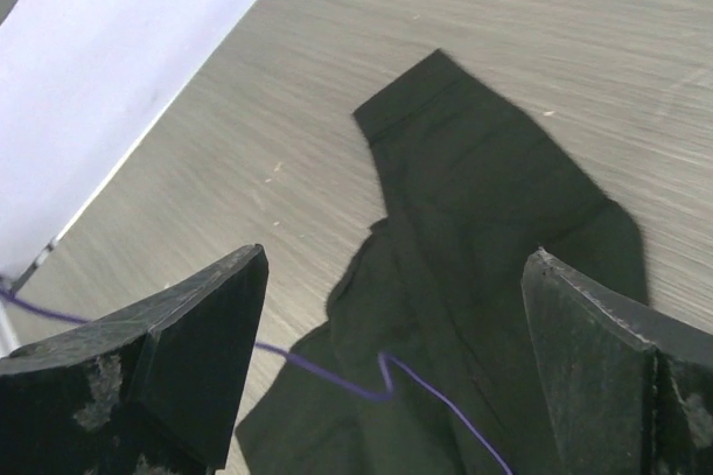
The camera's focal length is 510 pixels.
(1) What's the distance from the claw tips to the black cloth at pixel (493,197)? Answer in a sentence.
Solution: The separation between the fingertips and the black cloth measures 253 mm.
